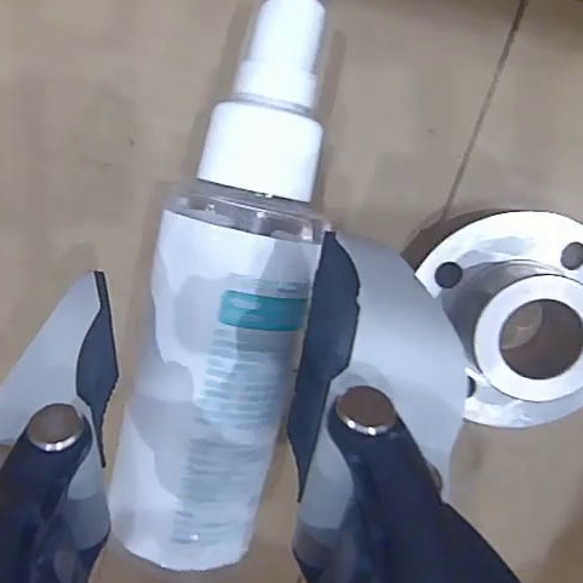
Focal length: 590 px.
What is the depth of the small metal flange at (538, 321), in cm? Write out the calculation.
Real span ≈ 5.2 cm
Endpoints: (501, 212), (569, 413)
Span in pixels = √((569 − 501)² + (413 − 212)²) = 212 px
Distance = focal length × real span ÷ span in pixels = 590 × 5.2 ÷ 212 = 14.5 cm
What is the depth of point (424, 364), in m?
0.098
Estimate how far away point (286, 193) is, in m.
0.125
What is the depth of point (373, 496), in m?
0.077
